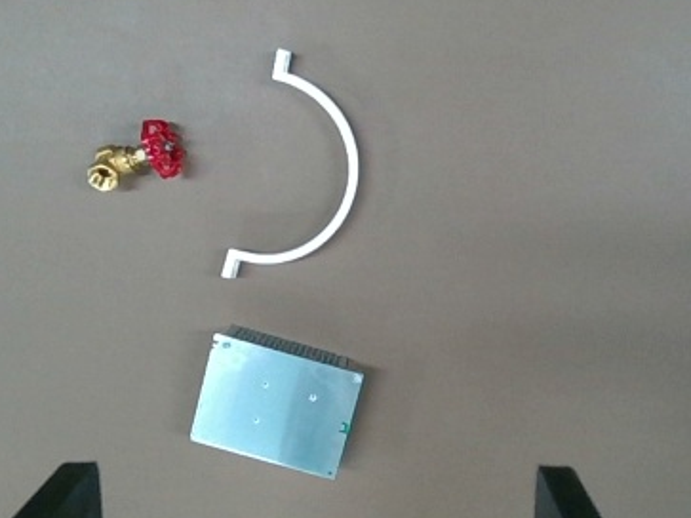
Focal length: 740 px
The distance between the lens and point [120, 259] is 66.1 cm.
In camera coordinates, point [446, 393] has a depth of 66.0 cm.
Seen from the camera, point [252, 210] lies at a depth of 64.5 cm.
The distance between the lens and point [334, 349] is 66.1 cm.
